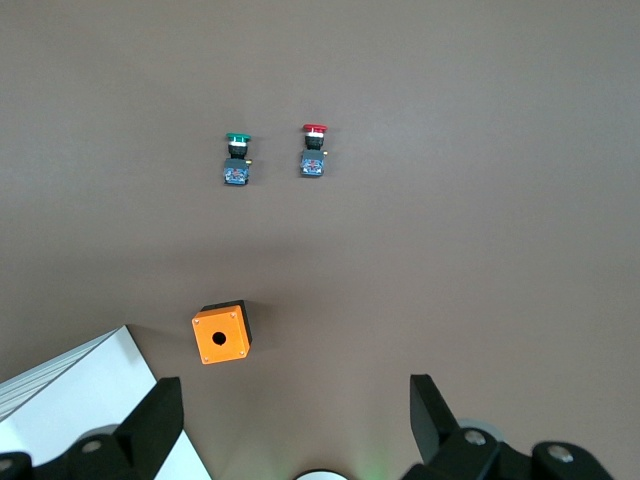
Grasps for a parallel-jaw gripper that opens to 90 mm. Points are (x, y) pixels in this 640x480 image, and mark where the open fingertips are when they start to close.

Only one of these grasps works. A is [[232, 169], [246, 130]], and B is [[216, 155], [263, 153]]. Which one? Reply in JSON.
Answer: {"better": "B", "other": "finger_hits_object"}

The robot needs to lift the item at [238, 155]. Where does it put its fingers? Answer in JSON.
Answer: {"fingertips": [[222, 157], [258, 160]]}

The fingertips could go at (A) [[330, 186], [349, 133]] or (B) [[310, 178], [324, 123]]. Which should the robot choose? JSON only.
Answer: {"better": "B", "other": "misses"}

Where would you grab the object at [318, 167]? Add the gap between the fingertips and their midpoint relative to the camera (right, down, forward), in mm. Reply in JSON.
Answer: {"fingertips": [[296, 148], [330, 151]], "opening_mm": 54, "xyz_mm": [-14, -146, 618]}

